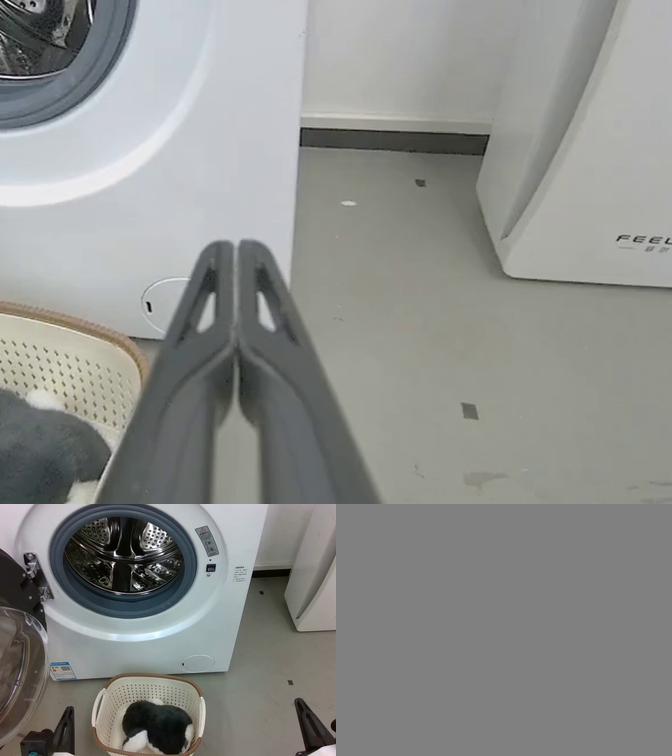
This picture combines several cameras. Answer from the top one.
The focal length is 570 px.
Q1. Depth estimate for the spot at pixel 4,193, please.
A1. 53.0 centimetres

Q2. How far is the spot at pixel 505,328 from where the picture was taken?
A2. 79.8 centimetres

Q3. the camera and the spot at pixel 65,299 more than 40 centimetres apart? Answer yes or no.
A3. yes

